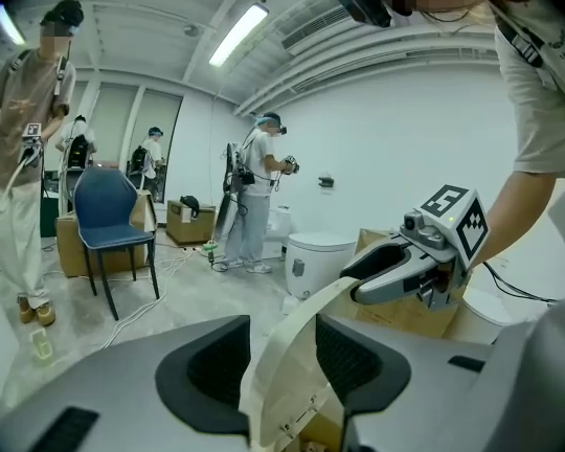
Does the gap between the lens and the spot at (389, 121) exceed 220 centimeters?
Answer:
no
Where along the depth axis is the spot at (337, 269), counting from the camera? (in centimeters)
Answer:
approx. 124.6 centimeters
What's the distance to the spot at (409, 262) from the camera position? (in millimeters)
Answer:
approx. 150 millimeters
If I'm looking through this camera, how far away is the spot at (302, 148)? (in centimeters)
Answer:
approx. 225.1 centimeters
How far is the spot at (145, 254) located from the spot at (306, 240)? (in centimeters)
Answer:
approx. 140.7 centimeters
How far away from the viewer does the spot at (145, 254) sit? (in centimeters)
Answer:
approx. 115.7 centimeters
